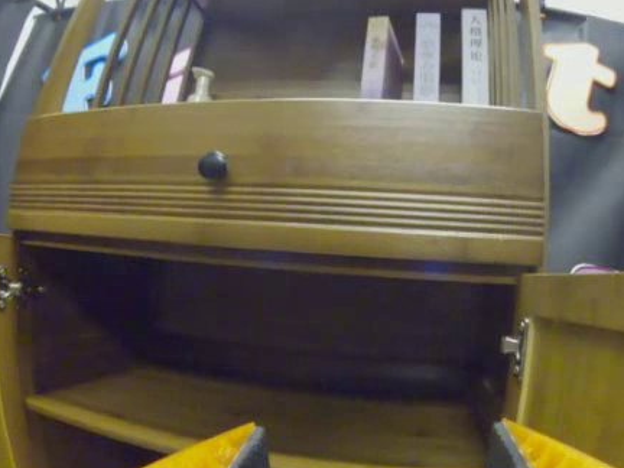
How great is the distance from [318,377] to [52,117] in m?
0.519

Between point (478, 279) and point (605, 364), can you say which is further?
point (478, 279)

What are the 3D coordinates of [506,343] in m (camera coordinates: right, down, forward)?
(0.144, 0.093, 0.315)

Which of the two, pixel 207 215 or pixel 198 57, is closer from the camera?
pixel 207 215

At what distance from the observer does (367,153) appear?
0.346 metres

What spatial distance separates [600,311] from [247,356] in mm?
554

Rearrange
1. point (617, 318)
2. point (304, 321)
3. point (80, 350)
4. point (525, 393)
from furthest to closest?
point (304, 321), point (80, 350), point (525, 393), point (617, 318)

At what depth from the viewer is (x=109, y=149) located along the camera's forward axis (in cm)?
39.4

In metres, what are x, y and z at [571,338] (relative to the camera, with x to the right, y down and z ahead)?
(0.150, 0.069, 0.233)

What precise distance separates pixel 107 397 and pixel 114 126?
35.3 centimetres

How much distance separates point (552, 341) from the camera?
0.260 meters

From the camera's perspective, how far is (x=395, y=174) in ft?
1.113

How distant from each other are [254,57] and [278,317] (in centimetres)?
51.3

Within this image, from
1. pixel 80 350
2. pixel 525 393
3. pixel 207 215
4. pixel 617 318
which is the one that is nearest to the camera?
pixel 617 318

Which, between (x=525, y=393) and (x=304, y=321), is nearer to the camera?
(x=525, y=393)

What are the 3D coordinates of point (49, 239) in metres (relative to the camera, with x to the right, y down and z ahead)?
(-0.261, 0.003, 0.407)

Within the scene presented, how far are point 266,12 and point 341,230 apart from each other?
649 mm

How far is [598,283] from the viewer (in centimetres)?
20.5

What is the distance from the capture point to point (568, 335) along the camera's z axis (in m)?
0.237

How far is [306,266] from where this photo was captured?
351 millimetres

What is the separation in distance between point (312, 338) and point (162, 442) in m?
0.309

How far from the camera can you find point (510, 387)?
31.1 centimetres

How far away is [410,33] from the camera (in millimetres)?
690
